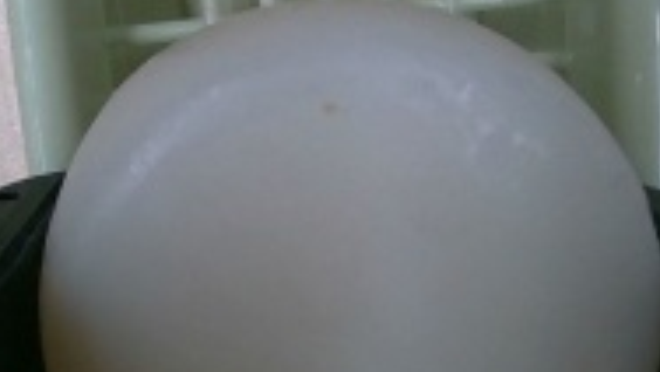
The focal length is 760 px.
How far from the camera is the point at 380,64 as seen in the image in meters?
0.069

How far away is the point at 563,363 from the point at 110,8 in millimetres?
75

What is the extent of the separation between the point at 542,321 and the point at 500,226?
1.0 centimetres

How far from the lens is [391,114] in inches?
2.68

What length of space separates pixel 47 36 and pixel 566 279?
2.60 inches

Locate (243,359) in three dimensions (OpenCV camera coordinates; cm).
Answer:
(-0.8, 1.6, 7.1)

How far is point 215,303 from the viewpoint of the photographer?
2.76 inches

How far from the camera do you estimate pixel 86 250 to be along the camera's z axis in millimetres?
71

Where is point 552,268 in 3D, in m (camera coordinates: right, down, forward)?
(0.020, 0.007, 0.072)

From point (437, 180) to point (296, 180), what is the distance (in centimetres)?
1.2

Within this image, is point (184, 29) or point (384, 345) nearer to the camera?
point (384, 345)

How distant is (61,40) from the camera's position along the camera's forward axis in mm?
93

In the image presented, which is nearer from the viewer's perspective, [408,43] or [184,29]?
[408,43]

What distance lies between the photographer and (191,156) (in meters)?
0.068

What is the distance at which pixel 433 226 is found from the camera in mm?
70

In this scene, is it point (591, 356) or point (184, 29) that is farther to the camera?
point (184, 29)

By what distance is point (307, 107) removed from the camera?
0.068m

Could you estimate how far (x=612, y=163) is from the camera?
7.5cm

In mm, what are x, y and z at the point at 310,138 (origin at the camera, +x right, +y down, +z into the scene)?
(-2, -4, 68)

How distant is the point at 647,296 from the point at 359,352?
29 millimetres
